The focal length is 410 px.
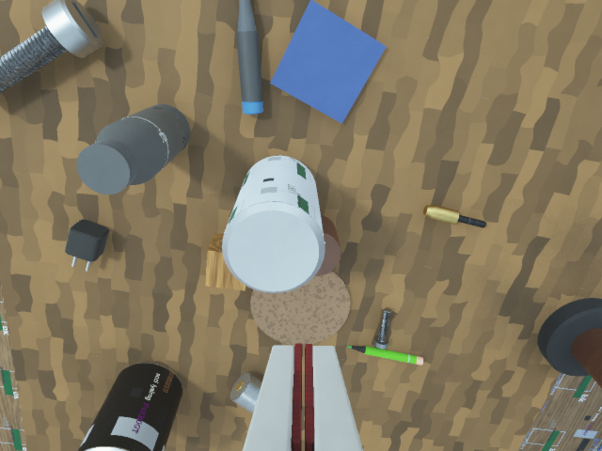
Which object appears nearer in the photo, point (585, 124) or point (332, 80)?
point (332, 80)

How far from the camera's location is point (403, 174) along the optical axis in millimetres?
363

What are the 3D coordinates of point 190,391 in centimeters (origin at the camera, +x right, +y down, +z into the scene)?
(-12.7, 19.0, 46.5)

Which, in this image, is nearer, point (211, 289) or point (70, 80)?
point (70, 80)

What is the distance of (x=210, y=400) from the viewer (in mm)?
471

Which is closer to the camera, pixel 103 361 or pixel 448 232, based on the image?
pixel 448 232

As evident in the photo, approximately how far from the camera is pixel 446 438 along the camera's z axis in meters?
0.502

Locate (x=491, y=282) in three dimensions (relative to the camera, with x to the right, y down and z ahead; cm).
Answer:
(19.3, 5.8, 41.1)

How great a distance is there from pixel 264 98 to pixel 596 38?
26.8 cm

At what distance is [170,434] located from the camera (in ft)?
1.617

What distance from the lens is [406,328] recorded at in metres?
0.433

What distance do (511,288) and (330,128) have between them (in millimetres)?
250

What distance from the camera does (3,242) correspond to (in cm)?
38.5

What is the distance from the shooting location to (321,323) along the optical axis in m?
0.424

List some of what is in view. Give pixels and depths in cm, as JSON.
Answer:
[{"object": "plug", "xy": [450, 216], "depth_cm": 36.7}, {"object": "can", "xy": [276, 227], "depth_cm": 24.9}, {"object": "bolt", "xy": [52, 41], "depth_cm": 29.1}, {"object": "tile", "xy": [327, 62], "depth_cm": 32.0}, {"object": "marker", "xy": [248, 60], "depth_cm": 30.8}, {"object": "cube", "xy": [218, 268], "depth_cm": 35.8}]

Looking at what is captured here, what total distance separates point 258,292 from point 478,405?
0.988 feet

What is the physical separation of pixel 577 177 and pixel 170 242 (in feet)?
1.246

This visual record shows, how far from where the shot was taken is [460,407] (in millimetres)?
481
